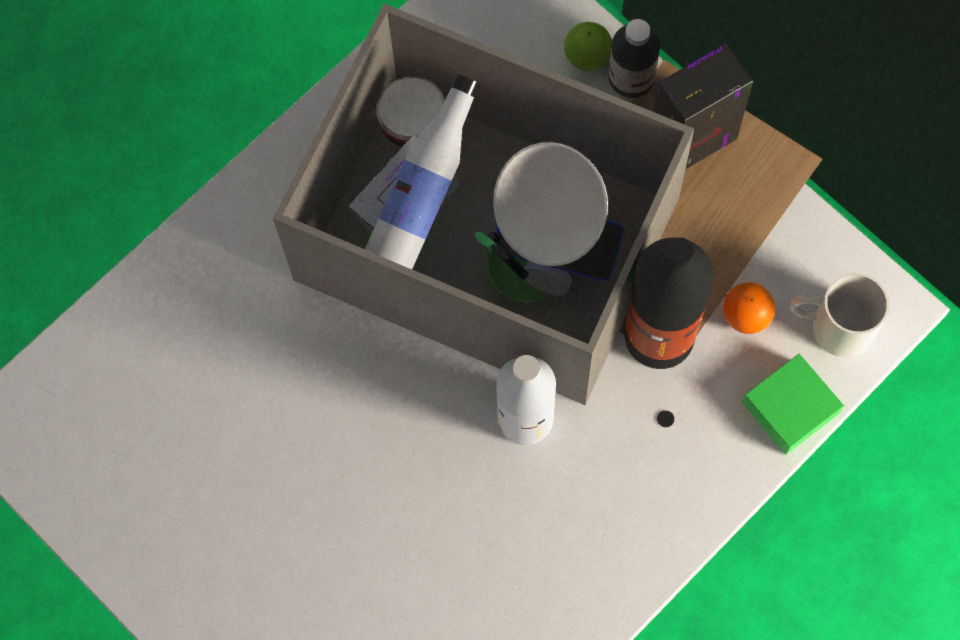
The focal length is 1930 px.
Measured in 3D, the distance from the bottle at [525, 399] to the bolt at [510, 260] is 0.2 m.
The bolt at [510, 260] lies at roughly 2.3 m from the camera.
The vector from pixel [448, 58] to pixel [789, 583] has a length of 1.1 m.
